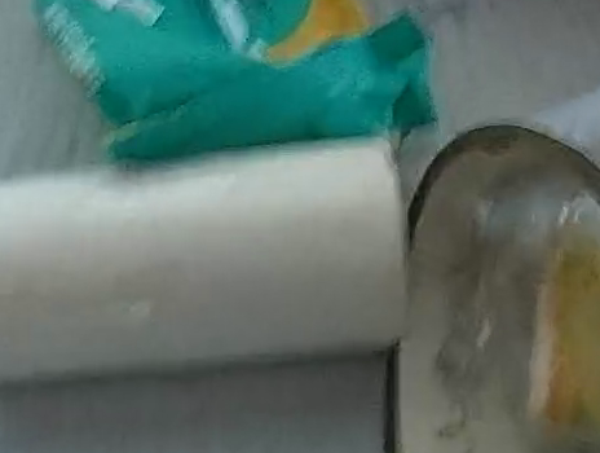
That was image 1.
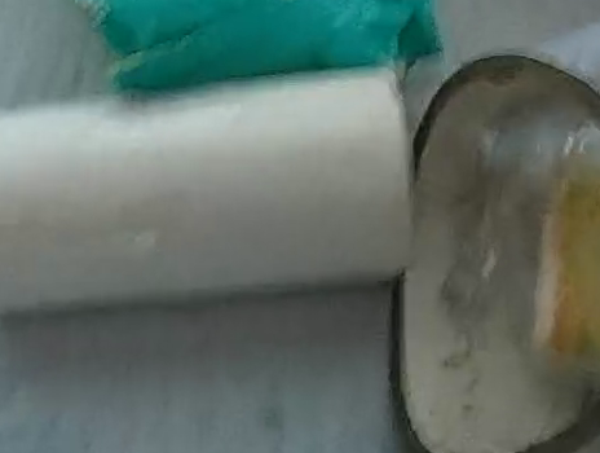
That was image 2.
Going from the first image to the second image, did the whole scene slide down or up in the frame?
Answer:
up
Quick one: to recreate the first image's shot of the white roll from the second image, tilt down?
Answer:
no
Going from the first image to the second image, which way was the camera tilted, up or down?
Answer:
down
